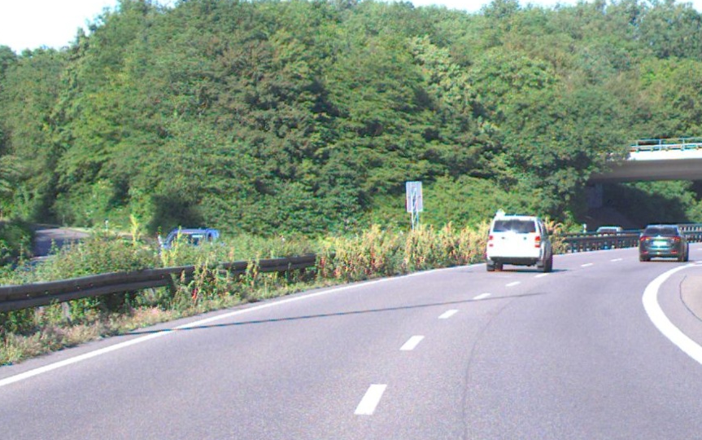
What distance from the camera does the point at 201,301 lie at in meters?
45.7

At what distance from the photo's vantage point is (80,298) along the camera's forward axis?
3738cm

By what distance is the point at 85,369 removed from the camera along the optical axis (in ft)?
93.6

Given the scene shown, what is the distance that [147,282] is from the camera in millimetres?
43190

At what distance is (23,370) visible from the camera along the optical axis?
93.1 ft

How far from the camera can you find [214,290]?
49653 mm

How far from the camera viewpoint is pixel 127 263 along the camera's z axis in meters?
43.1

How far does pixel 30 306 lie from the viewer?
3370cm

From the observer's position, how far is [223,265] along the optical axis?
48.3m
